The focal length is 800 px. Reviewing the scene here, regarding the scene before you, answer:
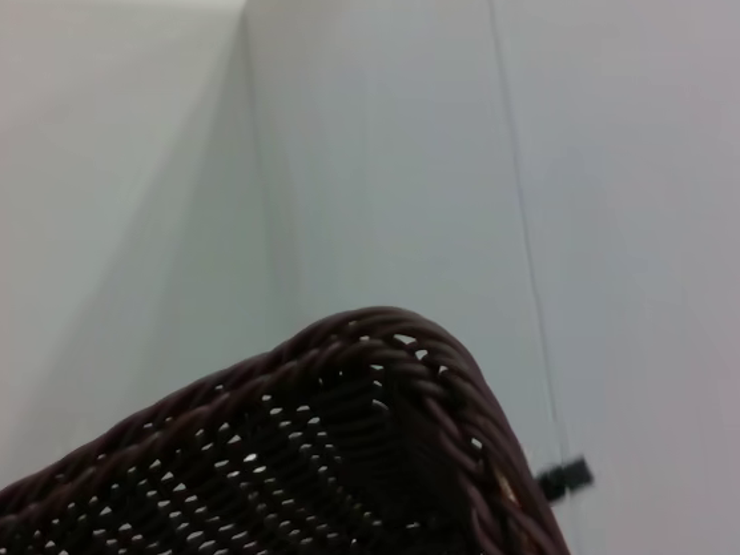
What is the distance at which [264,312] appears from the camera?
1.553 metres

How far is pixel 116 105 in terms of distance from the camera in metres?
1.517

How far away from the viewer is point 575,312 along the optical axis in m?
0.790

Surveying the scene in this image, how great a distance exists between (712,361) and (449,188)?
40.3cm

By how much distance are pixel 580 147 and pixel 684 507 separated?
1.091 feet

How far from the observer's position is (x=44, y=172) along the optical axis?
143.9cm

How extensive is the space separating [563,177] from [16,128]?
41.50 inches

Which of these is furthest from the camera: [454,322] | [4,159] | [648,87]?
[4,159]

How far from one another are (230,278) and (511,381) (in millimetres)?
781

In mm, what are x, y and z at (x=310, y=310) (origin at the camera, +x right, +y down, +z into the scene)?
(-104, 58, 1407)

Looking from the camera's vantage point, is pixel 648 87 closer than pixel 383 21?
Yes

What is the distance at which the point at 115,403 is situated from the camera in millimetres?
1410

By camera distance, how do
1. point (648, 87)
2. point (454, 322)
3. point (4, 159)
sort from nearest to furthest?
point (648, 87), point (454, 322), point (4, 159)

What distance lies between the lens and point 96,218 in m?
1.460

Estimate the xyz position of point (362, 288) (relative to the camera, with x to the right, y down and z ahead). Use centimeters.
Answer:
(-1.1, 1.6, 120.6)

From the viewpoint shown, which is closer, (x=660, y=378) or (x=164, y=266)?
(x=660, y=378)

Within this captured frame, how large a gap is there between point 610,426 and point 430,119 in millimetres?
435

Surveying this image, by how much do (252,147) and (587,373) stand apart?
39.76 inches

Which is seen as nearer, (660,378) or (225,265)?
(660,378)

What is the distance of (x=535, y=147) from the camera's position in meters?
0.819

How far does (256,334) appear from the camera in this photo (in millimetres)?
1534

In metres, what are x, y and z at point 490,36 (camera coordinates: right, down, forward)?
(0.129, -0.259, 0.870)

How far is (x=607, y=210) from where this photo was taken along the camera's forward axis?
73.7 cm
